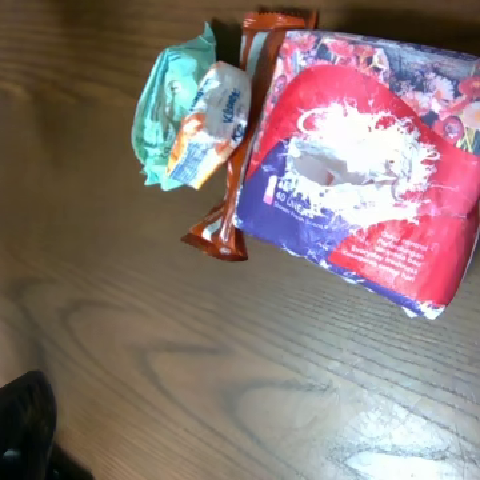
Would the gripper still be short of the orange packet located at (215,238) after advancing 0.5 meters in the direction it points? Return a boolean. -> False
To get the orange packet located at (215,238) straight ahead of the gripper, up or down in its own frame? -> Down
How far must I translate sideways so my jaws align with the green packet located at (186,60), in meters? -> Left 0.048 meters
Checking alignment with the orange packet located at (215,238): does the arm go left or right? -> Left
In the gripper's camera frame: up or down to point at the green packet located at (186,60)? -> Up
